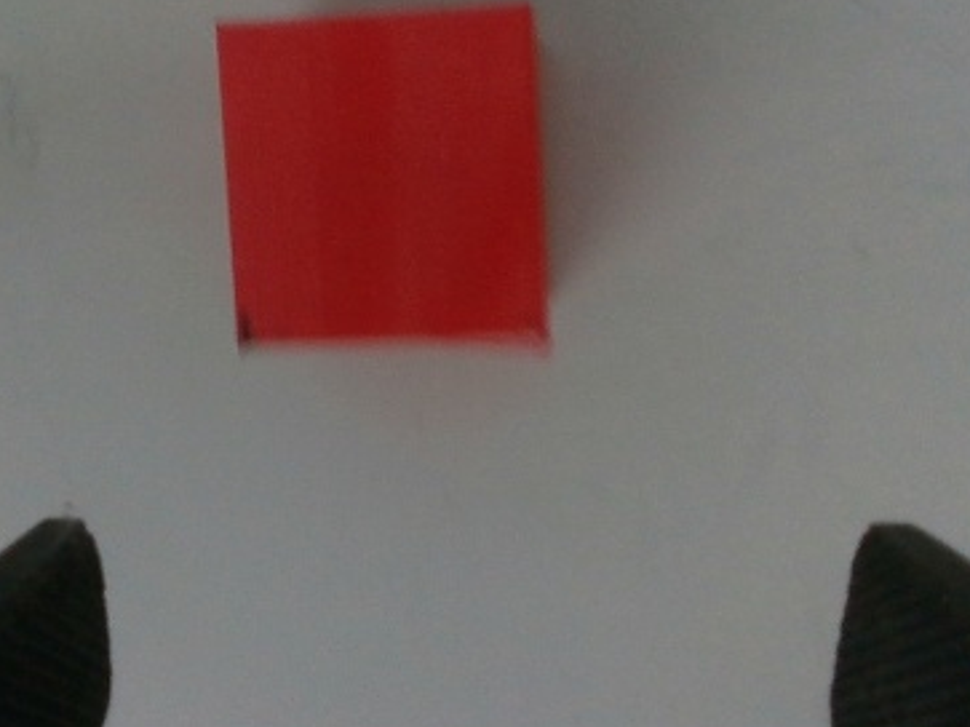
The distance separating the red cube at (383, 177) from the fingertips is 3.3 in.
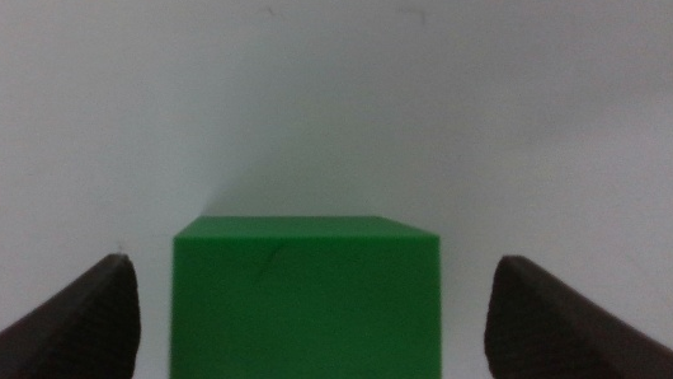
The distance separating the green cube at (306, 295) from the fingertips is 0.4 in.
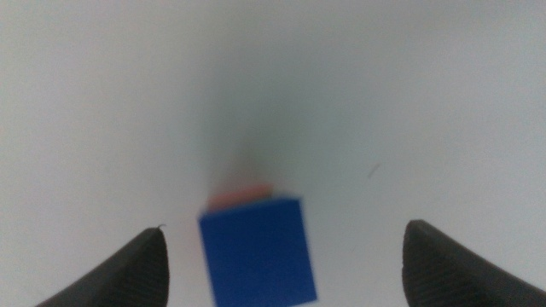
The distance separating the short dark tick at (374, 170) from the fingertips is 9.6 in.
